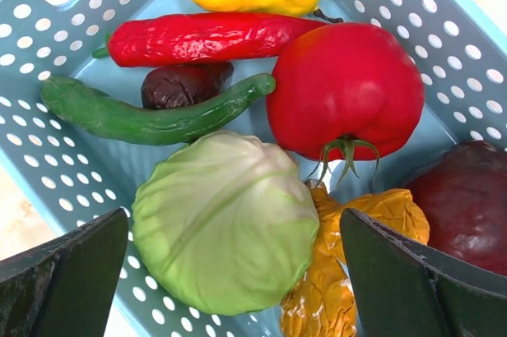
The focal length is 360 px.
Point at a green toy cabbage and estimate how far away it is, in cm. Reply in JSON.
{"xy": [224, 214], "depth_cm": 16.0}
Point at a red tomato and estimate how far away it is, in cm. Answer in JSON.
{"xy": [348, 95], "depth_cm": 16.0}
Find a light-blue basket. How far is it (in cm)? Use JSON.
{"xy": [16, 39], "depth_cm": 19.5}
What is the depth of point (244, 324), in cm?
24.1
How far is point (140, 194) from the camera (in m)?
0.187
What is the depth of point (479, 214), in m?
0.163
